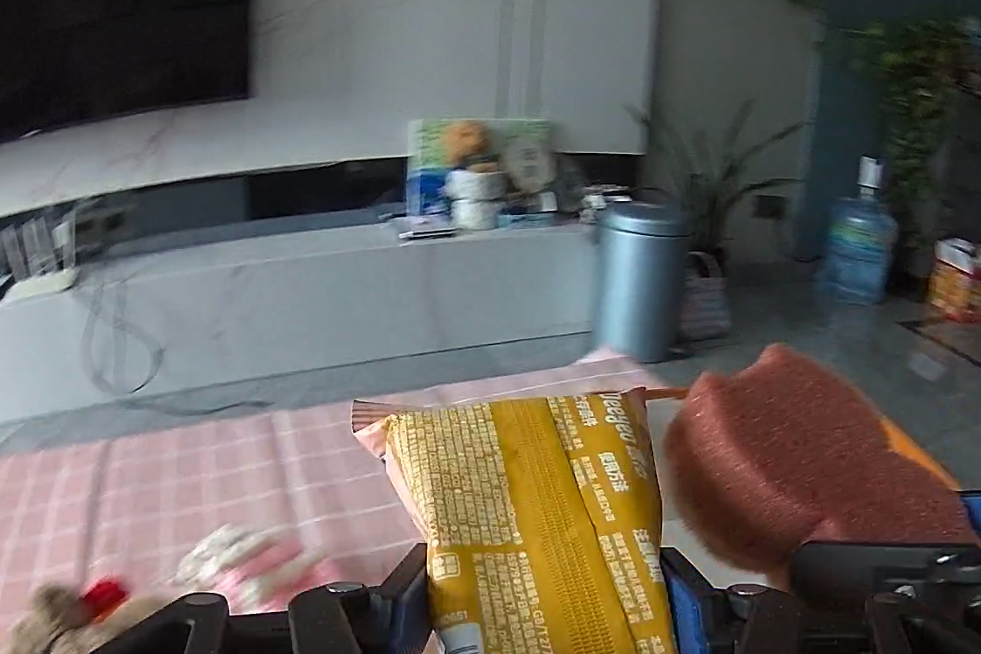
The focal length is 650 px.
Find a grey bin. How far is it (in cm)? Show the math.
Location: (644, 249)
Edge pixels: (600, 274), (683, 287)
Span in the image = sqrt((683 - 600)^2 + (287 - 274)^2) = 84 px
True span: about 22.2 cm
Distance = focal length * true span / span in the image = 650 * 22.2 / 84 = 171.8 cm
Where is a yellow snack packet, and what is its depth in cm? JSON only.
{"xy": [532, 502], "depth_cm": 13.2}
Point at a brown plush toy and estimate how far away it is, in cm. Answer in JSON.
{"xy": [66, 624], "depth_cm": 27.5}
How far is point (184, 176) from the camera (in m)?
1.437
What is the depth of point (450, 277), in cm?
163.2
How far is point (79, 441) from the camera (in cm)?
123.3
